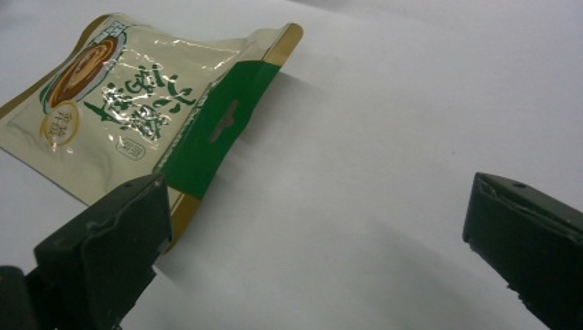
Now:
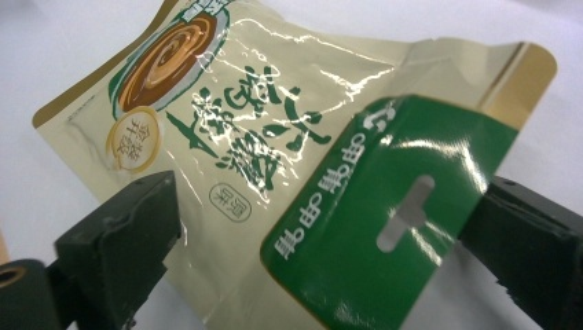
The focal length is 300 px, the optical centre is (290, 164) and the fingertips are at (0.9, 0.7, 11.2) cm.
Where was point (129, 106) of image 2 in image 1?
[56, 103]
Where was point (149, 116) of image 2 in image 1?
[70, 106]
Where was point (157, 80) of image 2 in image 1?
[75, 82]
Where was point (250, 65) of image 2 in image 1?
[143, 64]
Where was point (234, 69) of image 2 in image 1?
[131, 68]
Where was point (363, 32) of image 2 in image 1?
[224, 37]
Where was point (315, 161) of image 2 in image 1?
[186, 115]
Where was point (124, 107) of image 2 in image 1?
[52, 105]
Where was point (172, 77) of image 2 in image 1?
[86, 78]
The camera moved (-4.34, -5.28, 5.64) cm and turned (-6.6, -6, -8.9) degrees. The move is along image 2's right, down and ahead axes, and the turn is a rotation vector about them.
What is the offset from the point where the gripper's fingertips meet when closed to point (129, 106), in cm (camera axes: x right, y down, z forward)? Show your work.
In image 1: (56, 103)
Lens distortion: small
Corrected for the turn = (56, 103) rotated by (6.6, 6, 8.9) degrees = (110, 39)
Shift in y = 39 - 106 = -67 px
Pixels from centre = 39 - 164 = -125 px
Depth = (focal length × move down - pixels from centre × move ahead) / shift = (300 × (-5.28) - (-125) × 5.64) / (-67) = (-1584 - (-705)) / (-67) = -879 / (-67) = 13.1 cm
Right of the camera = (x - centre x) × depth / focal length = (129 - 290) × 13.1 / 300 = -7.0 cm
Down from the camera = (y - centre y) × depth / focal length = (106 - 164) × 13.1 / 300 = -2.5 cm
Offset = (right, down, depth) - fingertips = (-7.0, -2.5, 13.1) - (0.9, 0.7, 11.2) = (-7.9, -3.2, 1.9) cm
If I closed now, would that point be between the fingertips? no
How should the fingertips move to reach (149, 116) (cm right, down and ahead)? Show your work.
In image 1: (70, 106)
Lens distortion: small
Corrected for the turn = (70, 106) rotated by (6.6, 6, 8.9) degrees = (122, 44)
Shift in y = 44 - 116 = -72 px
Pixels from centre = 44 - 164 = -120 px
Depth = (focal length × move down - pixels from centre × move ahead) / shift = (300 × (-5.28) - (-120) × 5.64) / (-72) = (-1584 - (-676.8)) / (-72) = -907.2 / (-72) = 12.6 cm
Right of the camera = (x - centre x) × depth / focal length = (149 - 290) × 12.6 / 300 = -5.9 cm
Down from the camera = (y - centre y) × depth / focal length = (116 - 164) × 12.6 / 300 = -2.0 cm
Offset = (right, down, depth) - fingertips = (-5.9, -2.0, 12.6) - (0.9, 0.7, 11.2) = (-6.8, -2.7, 1.4) cm
If I closed now, would that point be between the fingertips? no
